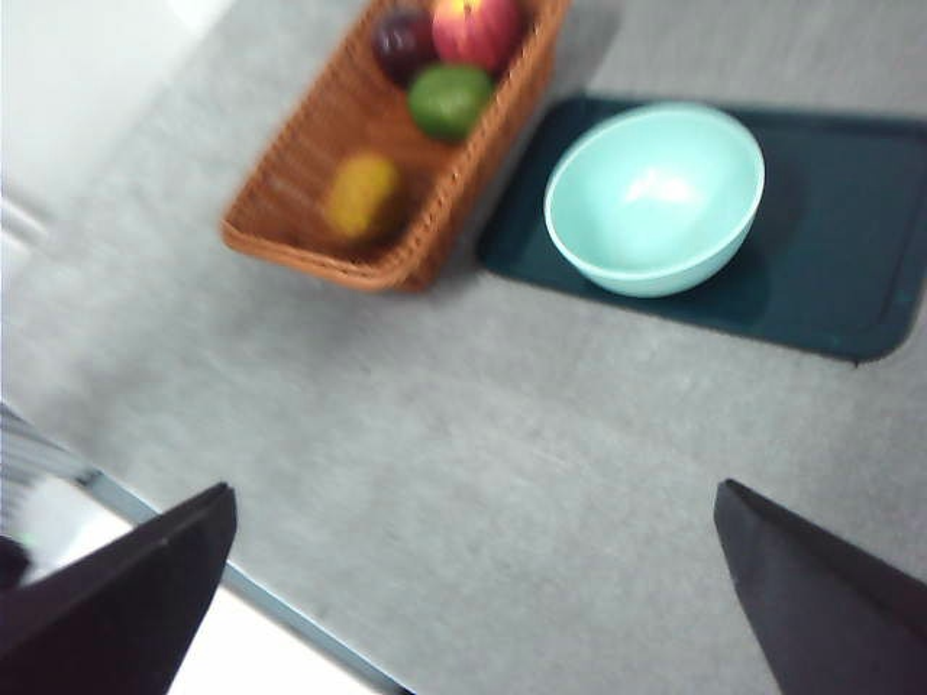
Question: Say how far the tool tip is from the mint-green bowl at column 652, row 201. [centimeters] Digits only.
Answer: 34.3

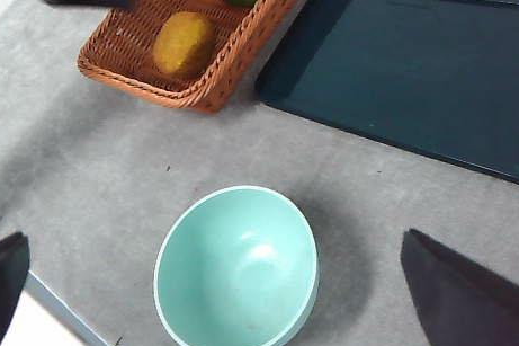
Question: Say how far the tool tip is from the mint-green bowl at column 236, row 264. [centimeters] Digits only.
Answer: 28.6

